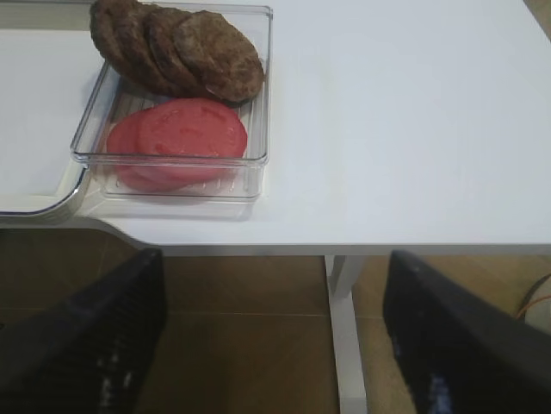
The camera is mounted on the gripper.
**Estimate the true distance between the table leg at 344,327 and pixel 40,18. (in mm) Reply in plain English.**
approx 981 millimetres

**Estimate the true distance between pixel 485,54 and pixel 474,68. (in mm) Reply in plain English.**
approx 29 millimetres

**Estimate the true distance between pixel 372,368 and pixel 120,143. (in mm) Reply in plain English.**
approx 981 millimetres

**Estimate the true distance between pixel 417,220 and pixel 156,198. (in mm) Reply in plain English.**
approx 200 millimetres

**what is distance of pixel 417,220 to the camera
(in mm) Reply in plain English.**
The depth is 320 millimetres.

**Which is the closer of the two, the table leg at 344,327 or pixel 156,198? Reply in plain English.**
It's pixel 156,198.

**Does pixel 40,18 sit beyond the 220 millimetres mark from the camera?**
Yes.

